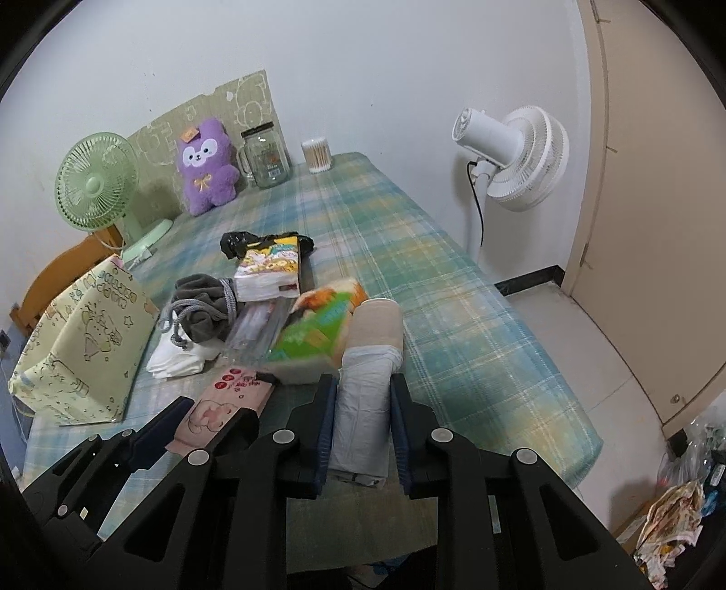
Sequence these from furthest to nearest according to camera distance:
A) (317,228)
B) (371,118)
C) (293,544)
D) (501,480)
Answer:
(371,118), (317,228), (293,544), (501,480)

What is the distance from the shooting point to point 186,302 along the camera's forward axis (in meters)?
0.18

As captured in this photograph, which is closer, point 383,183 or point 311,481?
point 311,481

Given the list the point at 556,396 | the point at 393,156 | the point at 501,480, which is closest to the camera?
the point at 501,480

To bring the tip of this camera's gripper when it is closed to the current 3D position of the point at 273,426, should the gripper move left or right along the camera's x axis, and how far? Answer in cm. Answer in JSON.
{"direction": "left", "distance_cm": 5.6}

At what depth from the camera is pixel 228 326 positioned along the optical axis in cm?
20.3

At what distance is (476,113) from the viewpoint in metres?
0.45

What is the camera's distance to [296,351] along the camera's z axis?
0.521 ft

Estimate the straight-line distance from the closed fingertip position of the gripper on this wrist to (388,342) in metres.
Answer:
0.03

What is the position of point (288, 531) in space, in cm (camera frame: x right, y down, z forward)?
(-3.9, 11.8, 11.3)

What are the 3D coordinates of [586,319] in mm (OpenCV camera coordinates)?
(1015, 31, 960)

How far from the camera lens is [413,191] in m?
0.73

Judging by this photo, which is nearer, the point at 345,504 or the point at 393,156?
the point at 345,504

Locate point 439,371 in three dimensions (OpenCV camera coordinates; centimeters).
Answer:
(5.0, 3.7, 16.9)

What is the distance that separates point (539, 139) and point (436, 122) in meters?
0.29

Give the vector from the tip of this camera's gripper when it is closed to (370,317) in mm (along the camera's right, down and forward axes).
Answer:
(4, -34, 16)

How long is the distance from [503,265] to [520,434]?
105.8 centimetres

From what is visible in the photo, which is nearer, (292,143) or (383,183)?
(383,183)

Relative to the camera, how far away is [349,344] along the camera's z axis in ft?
0.45

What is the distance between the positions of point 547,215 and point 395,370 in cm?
111.6

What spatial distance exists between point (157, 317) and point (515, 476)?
0.36 meters

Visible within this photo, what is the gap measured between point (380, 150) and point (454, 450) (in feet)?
2.40

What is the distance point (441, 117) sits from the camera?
23.31 inches

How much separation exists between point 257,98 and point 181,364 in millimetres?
623

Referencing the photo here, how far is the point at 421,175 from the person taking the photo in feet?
2.31

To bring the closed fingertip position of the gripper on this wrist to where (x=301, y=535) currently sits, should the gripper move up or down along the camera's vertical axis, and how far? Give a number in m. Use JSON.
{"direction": "down", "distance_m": 0.081}

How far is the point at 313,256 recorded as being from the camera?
0.29m
